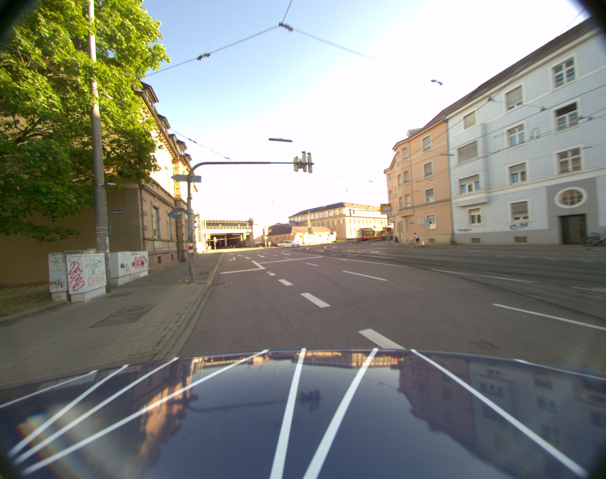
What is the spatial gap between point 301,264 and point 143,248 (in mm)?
9631

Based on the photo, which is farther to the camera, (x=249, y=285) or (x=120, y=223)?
(x=120, y=223)

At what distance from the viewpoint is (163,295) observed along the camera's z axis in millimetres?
7465

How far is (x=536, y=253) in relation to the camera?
14.6m

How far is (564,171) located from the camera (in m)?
17.6

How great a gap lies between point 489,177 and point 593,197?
7.08 m

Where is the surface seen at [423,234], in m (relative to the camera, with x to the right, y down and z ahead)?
(16.09, -0.97, 28.60)

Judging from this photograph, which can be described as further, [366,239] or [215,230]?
[215,230]

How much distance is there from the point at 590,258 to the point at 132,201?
24.8 metres

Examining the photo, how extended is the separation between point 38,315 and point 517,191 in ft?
98.5

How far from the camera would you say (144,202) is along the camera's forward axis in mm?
12631

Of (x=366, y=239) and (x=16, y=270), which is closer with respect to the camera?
(x=16, y=270)

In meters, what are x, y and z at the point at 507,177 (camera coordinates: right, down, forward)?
(18.89, -6.00, 19.80)

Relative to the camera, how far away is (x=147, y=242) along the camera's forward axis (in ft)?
41.9

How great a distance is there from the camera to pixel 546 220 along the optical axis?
1751 centimetres

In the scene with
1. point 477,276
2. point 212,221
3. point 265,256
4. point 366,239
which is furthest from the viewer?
point 212,221

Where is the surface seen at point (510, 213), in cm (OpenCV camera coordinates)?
(1911, -265, 1976)

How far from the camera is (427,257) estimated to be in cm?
1451

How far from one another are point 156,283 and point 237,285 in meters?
3.97

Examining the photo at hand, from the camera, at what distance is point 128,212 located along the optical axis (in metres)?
11.8

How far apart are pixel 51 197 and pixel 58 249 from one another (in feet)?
24.5

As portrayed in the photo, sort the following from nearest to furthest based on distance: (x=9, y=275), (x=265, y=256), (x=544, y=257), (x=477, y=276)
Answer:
(x=477, y=276) < (x=9, y=275) < (x=544, y=257) < (x=265, y=256)

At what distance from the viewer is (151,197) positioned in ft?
45.3
